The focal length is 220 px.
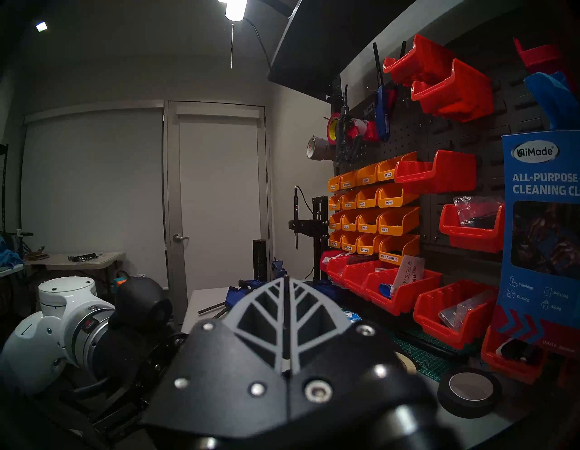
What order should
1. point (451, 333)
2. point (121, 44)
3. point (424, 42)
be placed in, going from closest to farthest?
point (451, 333) < point (424, 42) < point (121, 44)

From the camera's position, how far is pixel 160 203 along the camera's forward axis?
2.206 m

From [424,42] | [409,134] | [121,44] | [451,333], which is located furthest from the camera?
[121,44]

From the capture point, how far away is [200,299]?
781mm

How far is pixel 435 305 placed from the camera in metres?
0.388

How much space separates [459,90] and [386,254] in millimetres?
424

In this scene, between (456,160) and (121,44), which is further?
(121,44)

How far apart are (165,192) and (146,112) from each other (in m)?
0.890

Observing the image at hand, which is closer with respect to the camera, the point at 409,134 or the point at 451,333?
the point at 451,333

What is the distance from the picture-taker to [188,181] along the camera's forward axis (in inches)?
89.36

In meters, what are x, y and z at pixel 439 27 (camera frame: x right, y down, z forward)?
(0.474, -0.605, 0.516)

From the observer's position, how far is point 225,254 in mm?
2408

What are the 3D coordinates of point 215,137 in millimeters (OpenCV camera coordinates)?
(-775, -938, 2349)

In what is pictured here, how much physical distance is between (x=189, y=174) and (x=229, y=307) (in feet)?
6.462

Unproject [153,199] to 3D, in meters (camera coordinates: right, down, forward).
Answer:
(-1.381, -0.247, 2.184)

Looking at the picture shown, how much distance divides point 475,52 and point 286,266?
6.292ft

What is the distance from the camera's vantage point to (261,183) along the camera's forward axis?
8.214ft

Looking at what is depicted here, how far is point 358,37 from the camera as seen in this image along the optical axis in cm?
66.0

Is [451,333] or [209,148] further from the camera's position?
[209,148]

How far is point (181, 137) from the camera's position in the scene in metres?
2.235

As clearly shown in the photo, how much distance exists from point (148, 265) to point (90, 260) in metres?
0.641

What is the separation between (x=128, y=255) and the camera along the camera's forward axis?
2.124 metres

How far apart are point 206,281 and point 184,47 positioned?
2.529m
